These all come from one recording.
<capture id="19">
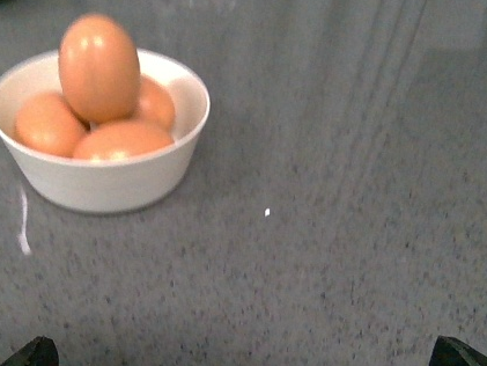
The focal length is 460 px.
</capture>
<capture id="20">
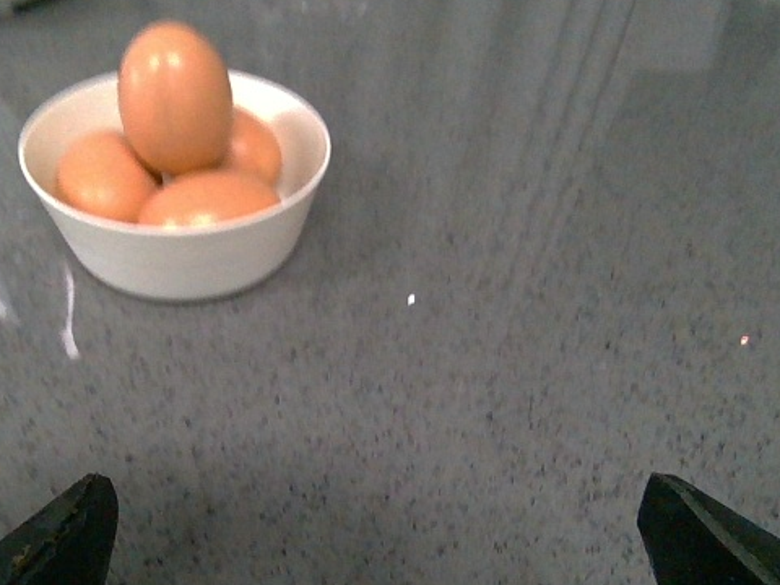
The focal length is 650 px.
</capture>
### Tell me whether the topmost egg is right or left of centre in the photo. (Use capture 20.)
Left.

